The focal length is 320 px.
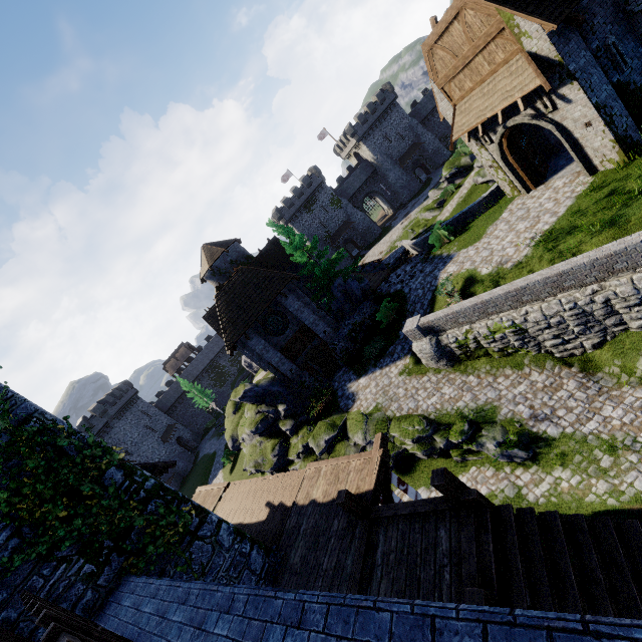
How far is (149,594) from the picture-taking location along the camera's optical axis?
6055 millimetres

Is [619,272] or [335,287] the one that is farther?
[335,287]

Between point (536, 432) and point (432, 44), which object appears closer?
point (536, 432)

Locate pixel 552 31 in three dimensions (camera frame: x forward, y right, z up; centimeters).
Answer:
(1111, 800, 1002)

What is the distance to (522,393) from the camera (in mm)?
13805

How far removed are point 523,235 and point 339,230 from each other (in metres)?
47.2

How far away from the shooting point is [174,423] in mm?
57156

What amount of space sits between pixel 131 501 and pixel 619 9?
22.9m

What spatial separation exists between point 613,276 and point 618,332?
89.0 inches

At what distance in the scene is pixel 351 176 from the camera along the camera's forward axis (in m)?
61.9

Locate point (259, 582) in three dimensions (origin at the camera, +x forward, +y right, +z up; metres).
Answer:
(9.72, -1.87, -7.91)

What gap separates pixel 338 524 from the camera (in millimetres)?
9281

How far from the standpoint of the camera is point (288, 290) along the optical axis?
75.6ft

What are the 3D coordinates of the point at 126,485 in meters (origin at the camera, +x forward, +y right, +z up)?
(8.80, -5.32, -4.49)

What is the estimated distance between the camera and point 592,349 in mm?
12625

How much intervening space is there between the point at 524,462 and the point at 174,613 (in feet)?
41.5

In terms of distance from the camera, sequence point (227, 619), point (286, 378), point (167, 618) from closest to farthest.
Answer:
point (227, 619)
point (167, 618)
point (286, 378)

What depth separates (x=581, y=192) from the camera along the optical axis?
13.8 meters

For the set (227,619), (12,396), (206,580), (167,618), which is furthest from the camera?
(206,580)

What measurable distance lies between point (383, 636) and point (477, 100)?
61.7 ft

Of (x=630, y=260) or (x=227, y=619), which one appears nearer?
(x=227, y=619)

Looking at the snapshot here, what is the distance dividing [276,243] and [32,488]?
3019 centimetres

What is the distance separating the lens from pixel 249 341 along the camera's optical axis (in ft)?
75.3
